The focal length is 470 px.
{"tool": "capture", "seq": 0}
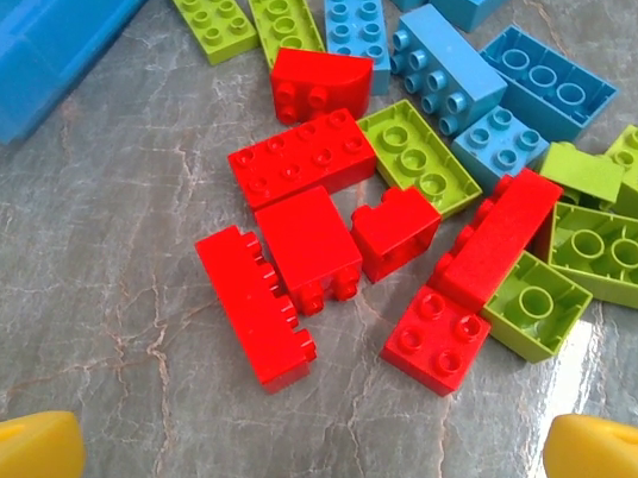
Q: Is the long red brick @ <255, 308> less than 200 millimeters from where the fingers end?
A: Yes.
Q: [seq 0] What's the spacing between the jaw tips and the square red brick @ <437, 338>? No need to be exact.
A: ~102 millimeters.
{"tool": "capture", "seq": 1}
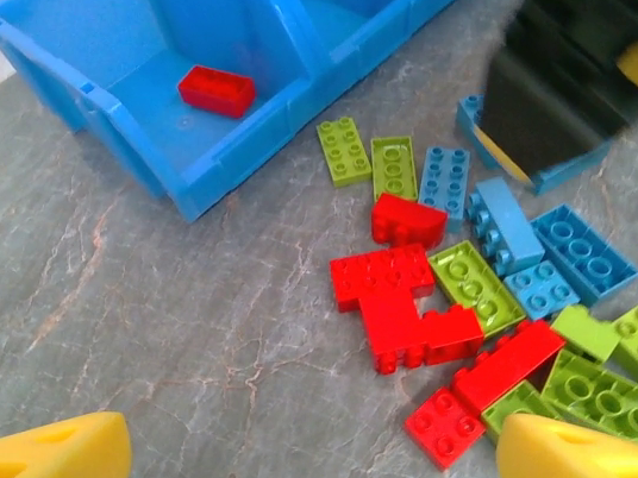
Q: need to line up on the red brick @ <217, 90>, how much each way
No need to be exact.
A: Left: 86 millimeters and up: 28 millimeters.
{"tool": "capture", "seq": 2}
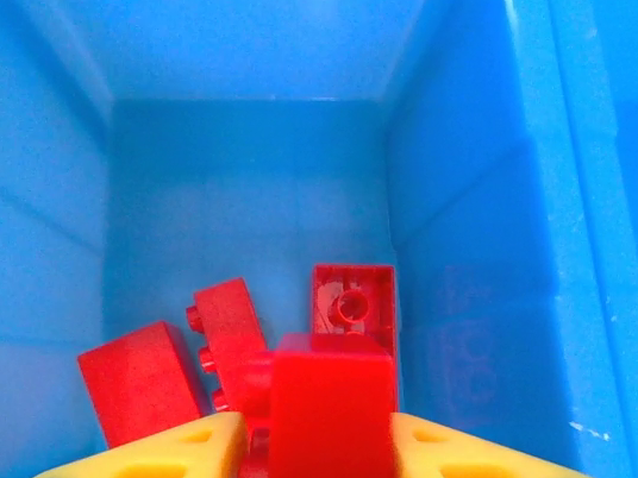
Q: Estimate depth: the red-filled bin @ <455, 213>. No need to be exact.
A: ~147 millimeters.
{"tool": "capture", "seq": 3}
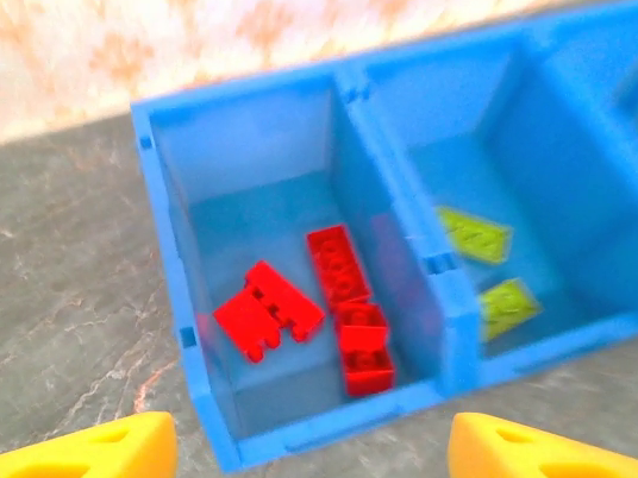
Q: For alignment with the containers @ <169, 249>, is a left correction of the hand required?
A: Yes.
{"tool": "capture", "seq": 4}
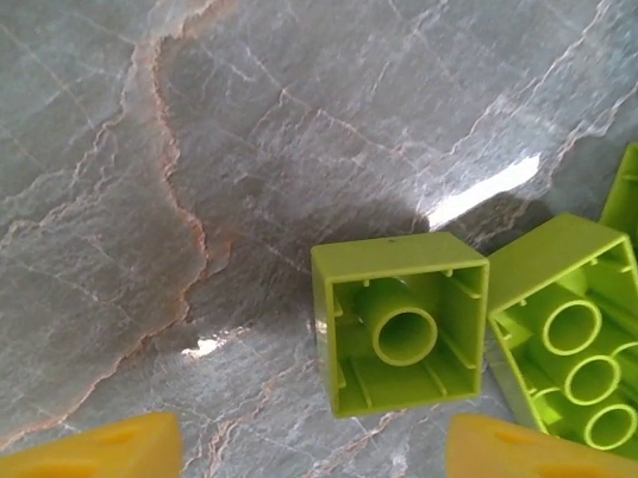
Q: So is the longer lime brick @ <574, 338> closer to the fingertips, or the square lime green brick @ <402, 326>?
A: The square lime green brick.
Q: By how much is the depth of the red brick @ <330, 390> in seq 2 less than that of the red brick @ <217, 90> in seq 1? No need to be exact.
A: 342 millimeters.
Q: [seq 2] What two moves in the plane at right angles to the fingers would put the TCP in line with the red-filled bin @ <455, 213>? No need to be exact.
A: Right: 45 millimeters and up: 21 millimeters.
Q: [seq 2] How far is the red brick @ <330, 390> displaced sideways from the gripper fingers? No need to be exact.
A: Right: 3 millimeters.
